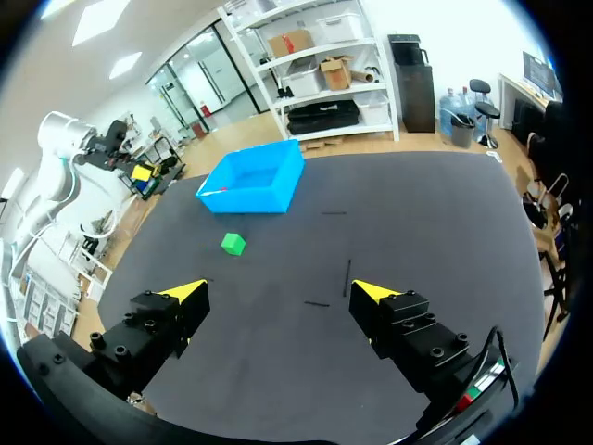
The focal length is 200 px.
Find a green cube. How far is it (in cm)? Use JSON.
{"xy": [233, 243], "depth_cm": 35.1}
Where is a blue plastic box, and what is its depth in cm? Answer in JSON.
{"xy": [254, 180], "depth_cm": 51.0}
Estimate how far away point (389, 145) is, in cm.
149.2
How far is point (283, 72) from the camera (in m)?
1.699
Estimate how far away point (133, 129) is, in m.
3.328
